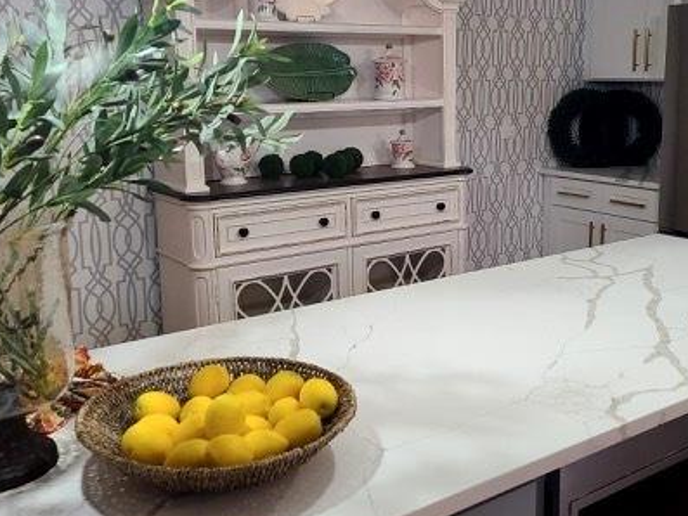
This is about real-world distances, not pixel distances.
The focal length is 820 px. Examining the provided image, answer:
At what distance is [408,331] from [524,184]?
120 inches

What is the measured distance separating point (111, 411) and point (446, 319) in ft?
2.55

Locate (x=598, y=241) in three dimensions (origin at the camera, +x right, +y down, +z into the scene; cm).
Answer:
(135, -9, 426)

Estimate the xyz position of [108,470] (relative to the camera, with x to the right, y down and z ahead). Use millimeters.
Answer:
(-314, 283, 1157)

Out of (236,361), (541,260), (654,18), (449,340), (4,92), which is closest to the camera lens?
(4,92)

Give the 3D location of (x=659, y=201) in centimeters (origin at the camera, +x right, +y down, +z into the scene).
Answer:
(146, -26, 369)

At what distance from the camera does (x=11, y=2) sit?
10.1 feet

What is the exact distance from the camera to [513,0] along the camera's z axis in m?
4.27

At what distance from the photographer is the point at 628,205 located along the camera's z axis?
4006mm

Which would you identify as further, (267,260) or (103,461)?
(267,260)

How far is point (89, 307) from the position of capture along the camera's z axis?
3408 mm

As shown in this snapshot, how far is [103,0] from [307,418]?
262 cm

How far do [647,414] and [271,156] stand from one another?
8.16 feet

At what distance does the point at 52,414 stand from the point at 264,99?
7.92ft

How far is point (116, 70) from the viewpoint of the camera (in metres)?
1.01

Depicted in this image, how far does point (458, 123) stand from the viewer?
13.9ft

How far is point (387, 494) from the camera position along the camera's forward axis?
3.47 ft

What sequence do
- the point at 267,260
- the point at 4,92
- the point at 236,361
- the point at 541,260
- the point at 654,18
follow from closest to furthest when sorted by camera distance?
the point at 4,92, the point at 236,361, the point at 541,260, the point at 267,260, the point at 654,18

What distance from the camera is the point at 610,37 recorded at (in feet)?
14.2

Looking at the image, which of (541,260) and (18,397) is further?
(541,260)

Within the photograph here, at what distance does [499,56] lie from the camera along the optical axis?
169 inches

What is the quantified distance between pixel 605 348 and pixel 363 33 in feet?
7.65

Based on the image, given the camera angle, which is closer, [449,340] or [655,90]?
[449,340]
